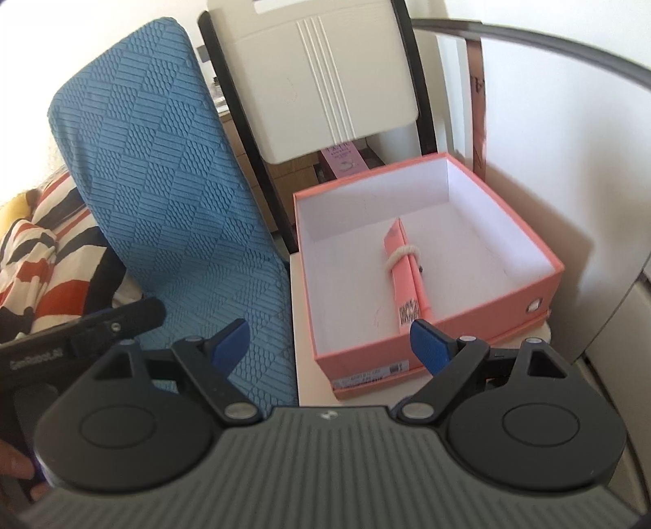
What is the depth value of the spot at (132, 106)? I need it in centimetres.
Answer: About 39.8 centimetres from the camera.
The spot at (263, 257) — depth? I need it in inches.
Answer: Close to 23.6 inches.
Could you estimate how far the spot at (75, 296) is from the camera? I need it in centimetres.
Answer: Looks like 46.6 centimetres.
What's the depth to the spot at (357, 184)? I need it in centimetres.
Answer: The spot at (357, 184) sits about 53.0 centimetres away.
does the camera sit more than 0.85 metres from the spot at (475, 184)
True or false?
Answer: false
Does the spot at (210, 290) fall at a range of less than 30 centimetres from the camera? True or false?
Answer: false
